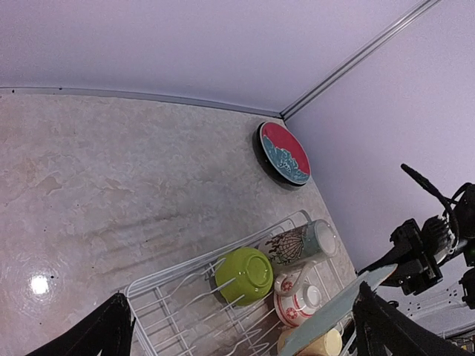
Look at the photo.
**Question:** Left/right offset of the tall cream printed mug with respect to the end effector? I need it in cm.
**Answer:** Best guess: 9.9 cm right.

**Question:** How far away does the lime-green bowl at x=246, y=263 sit from the point where this was shot? I need it in cm.
**Answer:** Depth: 42.1 cm.

**Question:** Give the distance from the end effector fingertips to the rack at x=183, y=315. I need it in cm.
**Answer:** The rack at x=183, y=315 is 34.2 cm away.

**Question:** How much further along its pointing direction must the tool tip go to reach the level of the tall cream printed mug? I need it in cm.
**Answer:** Something like 28.9 cm.

**Question:** What is the lateral distance, with direction, from the gripper tips to the lime-green bowl? I need it in cm.
**Answer:** Best guess: 1.4 cm right.

